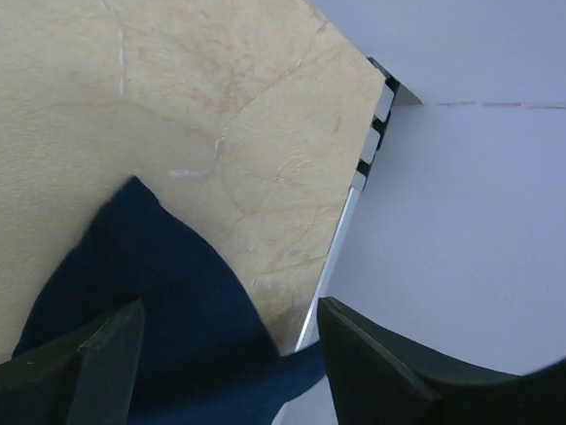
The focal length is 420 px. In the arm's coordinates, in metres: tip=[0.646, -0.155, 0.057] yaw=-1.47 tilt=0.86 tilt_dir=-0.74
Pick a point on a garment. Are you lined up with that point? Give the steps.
Garment: at (216, 378)
Going straight down, the gripper lands at: (187, 279)
Offset right in the image ≈ 0.013 m
Offset up in the image ≈ -0.050 m
Image right, in the arm's axes = (cos(yaw), sin(yaw)) = (cos(-1.47), sin(-1.47)) = (0.101, -0.995)
Image up, in the arm's axes = (-sin(yaw), cos(yaw)) = (0.995, 0.101)
Move = offset right × image right + offset up × image up = 0.013 × (0.101, -0.995) + (-0.050) × (0.995, 0.101) = (-0.048, -0.018) m
Target = tip + move = (0.646, -0.155) + (-0.048, -0.018) = (0.598, -0.173) m
Distance to move = √((-0.048)² + (-0.018)²) = 0.051 m
Lined up (within 0.02 m)? 0.051 ≥ 0.02, so no
